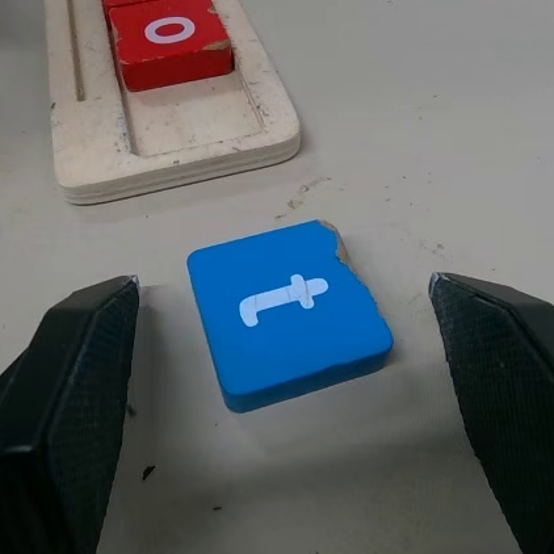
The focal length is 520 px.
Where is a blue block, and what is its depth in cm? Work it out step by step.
Location: (297, 327)
Endpoints: (207, 334), (367, 289)
Span in pixels = sqrt((367 - 207)**2 + (334 - 289)**2) = 166 px
True span ~ 3.0 cm
Depth = focal length * true span / span in pixels = 520 * 3.0 / 166 = 9.4 cm
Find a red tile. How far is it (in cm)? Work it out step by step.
Location: (171, 41)
Endpoints: (116, 51), (225, 31)
Span in pixels = sqrt((225 - 116)**2 + (51 - 31)**2) = 111 px
True span ~ 2.9 cm
Depth = focal length * true span / span in pixels = 520 * 2.9 / 111 = 13.6 cm
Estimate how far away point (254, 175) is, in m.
0.123
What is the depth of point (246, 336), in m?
0.089
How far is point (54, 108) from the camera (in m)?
0.130
